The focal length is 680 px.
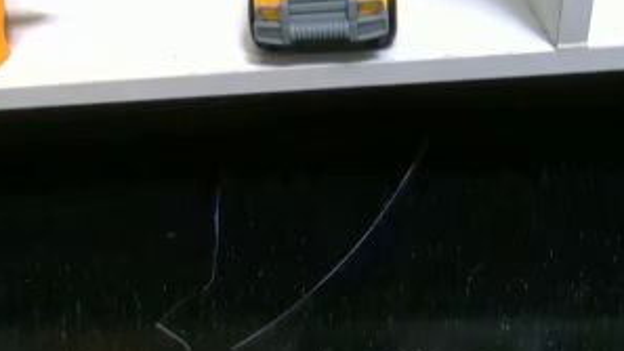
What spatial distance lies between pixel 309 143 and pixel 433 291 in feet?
0.438

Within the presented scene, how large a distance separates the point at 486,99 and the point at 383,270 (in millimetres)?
160

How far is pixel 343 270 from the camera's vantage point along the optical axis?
32.9 cm

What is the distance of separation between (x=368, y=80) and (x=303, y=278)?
0.326ft

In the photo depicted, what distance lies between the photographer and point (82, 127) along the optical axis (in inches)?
17.67

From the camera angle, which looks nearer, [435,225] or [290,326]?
[290,326]

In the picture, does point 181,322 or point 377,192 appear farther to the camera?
point 377,192

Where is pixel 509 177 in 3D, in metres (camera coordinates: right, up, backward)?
(0.104, -0.001, -0.375)

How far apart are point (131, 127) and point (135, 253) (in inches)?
4.88

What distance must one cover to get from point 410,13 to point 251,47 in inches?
3.08

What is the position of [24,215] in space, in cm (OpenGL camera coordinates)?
(-16.6, -2.3, -38.0)

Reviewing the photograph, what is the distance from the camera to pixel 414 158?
1.291ft

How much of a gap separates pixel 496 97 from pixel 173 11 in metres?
0.209

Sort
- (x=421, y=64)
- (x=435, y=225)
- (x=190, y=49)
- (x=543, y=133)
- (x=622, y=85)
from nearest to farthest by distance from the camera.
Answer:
(x=421, y=64), (x=190, y=49), (x=435, y=225), (x=543, y=133), (x=622, y=85)

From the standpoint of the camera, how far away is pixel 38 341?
0.305 metres

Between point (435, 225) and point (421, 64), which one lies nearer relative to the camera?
point (421, 64)

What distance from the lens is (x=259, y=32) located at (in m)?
0.282

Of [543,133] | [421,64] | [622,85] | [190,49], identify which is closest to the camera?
[421,64]

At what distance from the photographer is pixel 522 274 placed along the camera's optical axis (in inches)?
12.54

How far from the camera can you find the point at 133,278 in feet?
1.097

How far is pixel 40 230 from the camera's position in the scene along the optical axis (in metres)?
0.368

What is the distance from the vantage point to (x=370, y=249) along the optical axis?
339 mm

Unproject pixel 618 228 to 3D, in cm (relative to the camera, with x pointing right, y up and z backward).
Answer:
(14.4, -2.4, -33.8)
